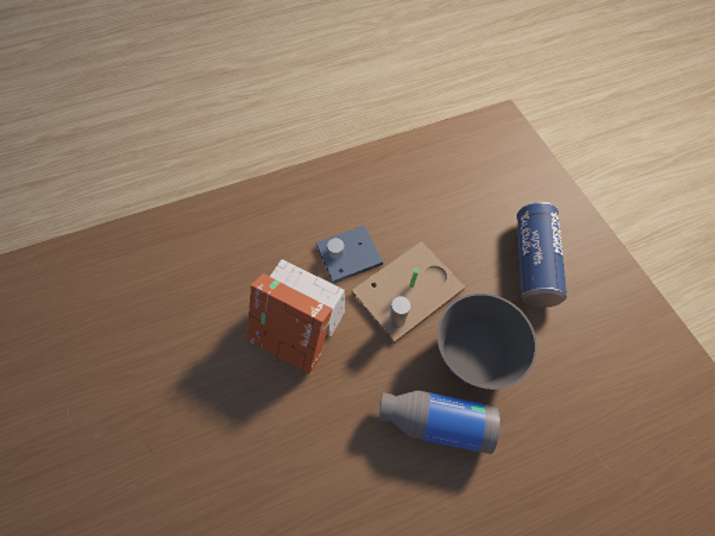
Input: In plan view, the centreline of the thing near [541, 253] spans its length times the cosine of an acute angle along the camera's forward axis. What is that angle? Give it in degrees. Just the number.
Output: 5
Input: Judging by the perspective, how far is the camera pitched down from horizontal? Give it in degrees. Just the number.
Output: 63
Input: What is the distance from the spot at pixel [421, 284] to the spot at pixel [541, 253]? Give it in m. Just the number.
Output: 0.153
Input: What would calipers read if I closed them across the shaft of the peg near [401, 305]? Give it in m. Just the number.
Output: 0.021
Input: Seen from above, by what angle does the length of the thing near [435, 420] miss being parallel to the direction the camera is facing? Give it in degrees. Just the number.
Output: 81
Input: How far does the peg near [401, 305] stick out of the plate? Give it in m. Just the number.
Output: 0.050
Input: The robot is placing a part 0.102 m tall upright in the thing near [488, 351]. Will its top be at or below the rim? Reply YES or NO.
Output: NO
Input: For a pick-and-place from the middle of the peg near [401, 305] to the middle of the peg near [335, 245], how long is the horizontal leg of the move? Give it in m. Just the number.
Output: 0.124
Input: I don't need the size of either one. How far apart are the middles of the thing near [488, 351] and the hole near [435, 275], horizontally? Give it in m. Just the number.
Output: 0.109
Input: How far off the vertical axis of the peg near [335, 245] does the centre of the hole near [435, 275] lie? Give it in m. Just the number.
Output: 0.136
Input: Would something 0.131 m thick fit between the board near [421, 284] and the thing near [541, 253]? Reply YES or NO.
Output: NO
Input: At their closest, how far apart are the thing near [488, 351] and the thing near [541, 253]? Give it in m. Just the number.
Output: 0.041
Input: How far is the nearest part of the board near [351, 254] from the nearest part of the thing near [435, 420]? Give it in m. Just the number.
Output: 0.159
